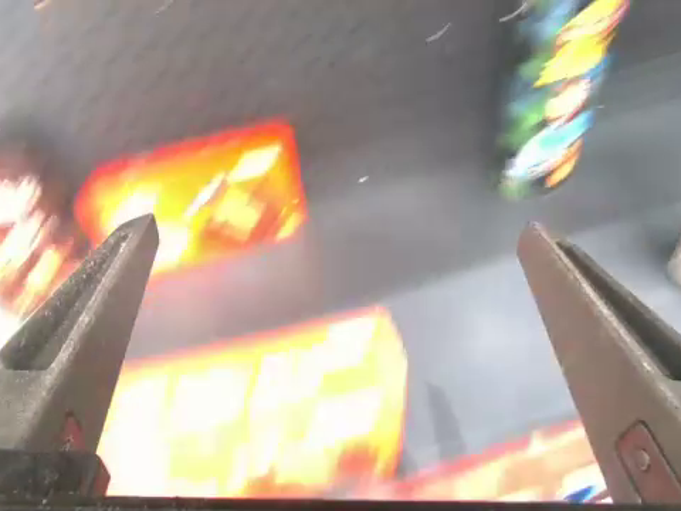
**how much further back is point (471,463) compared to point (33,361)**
Around 20.0 cm

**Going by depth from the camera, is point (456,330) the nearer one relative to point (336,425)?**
No

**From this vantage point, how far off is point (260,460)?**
Around 27.1 cm

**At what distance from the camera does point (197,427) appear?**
Around 28.6 cm

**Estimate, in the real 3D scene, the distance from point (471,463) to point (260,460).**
Around 12.3 cm

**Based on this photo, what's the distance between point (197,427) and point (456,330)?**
Around 19.2 cm

